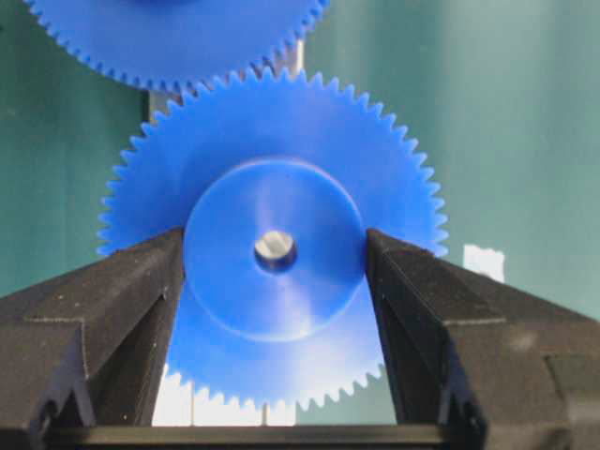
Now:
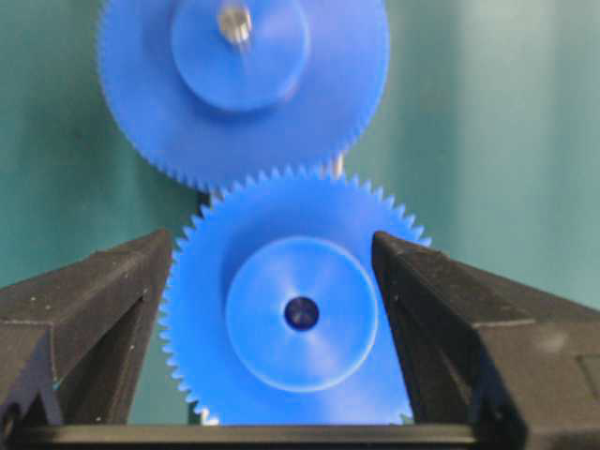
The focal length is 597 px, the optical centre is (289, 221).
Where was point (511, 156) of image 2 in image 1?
[497, 46]
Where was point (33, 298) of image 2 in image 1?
on the gripper
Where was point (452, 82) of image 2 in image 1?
out of view
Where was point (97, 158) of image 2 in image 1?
[24, 58]
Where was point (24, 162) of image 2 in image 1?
out of view
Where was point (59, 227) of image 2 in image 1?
out of view
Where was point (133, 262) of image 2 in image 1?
on the gripper
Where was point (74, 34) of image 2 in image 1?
out of view
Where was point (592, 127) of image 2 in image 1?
out of view
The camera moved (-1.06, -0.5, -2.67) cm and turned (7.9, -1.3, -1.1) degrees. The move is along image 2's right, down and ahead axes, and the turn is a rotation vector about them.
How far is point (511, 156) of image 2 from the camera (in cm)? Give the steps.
In image 1: (497, 46)
Lens distortion: small
With the camera's turn undone = (497, 46) rotated by (-7.9, 1.3, 1.1) degrees = (508, 135)
Shift in y = 135 - 156 = -21 px
Pixels from centre = 135 - 221 = -86 px
Depth = (focal length · move down - pixels from centre · move ahead) / shift = (597 · (-0.5) - (-86) · (-2.67)) / (-21) = (-298.5 - 229.62) / (-21) = -528.12 / (-21) = 25.1 cm
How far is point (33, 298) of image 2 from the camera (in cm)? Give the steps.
In image 1: it moves with the camera, so can't triangulate
Depth ≈ 9.7 cm
